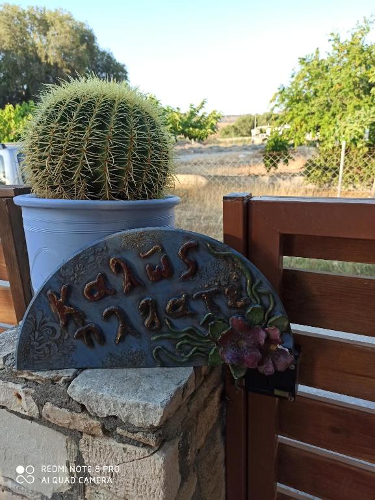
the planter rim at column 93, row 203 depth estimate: 0.752 metres
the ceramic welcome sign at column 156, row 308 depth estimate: 0.736 metres
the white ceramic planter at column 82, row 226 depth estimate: 0.773 metres
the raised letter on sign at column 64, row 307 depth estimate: 0.733 metres
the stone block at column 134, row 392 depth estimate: 0.689 metres
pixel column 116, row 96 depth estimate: 0.799 metres
